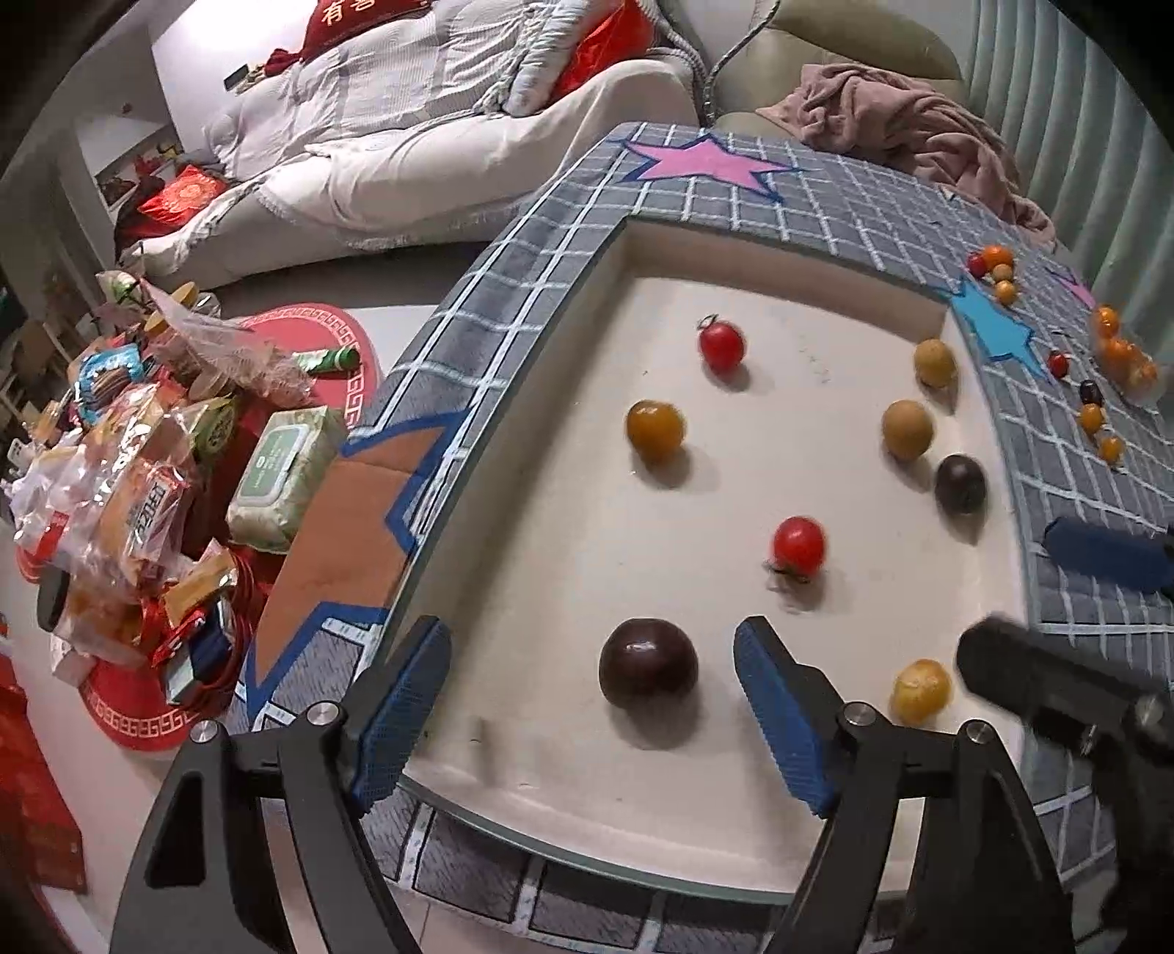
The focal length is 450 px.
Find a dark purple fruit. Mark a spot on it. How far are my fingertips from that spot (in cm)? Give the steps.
Where the fingertips would meet: at (591, 620), depth: about 13.1 cm
Dark purple fruit: at (646, 663), depth: about 11.7 cm
Ahead = object depth - fingertip depth = 11.7 - 13.1 = -1.4 cm
Right of the fingertips: about 1.5 cm
Down from the fingertips: about 0.9 cm
Distance = sqrt(ahead^2 + right^2 + down^2) = sqrt((-1.4)^2 + 1.5^2 + 0.9^2) = 2.2 cm
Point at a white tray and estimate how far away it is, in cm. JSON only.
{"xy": [557, 587], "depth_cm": 15.3}
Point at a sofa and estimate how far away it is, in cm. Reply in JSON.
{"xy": [439, 132], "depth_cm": 82.4}
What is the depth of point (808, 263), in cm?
21.4
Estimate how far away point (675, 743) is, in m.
0.124
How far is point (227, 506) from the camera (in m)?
0.359
